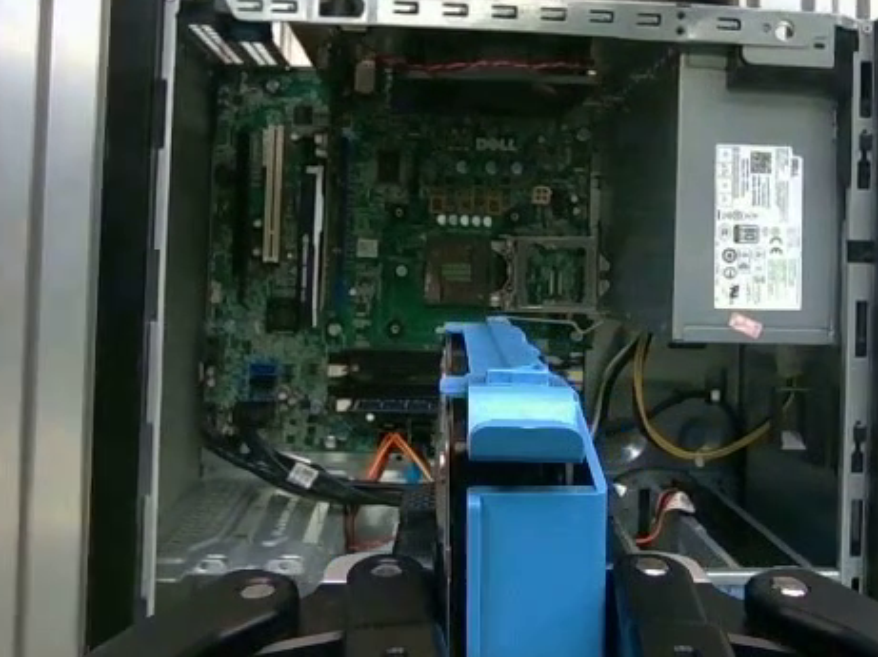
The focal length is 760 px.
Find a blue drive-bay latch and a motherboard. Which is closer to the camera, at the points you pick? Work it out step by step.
Blue drive-bay latch: at (534, 528), depth ≈ 11.2 cm
Motherboard: at (387, 210), depth ≈ 48.8 cm
Comparison: 11.2 < 48.8
Answer: blue drive-bay latch
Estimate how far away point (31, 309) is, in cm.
49.4
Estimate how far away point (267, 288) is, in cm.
48.2
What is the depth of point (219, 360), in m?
0.476
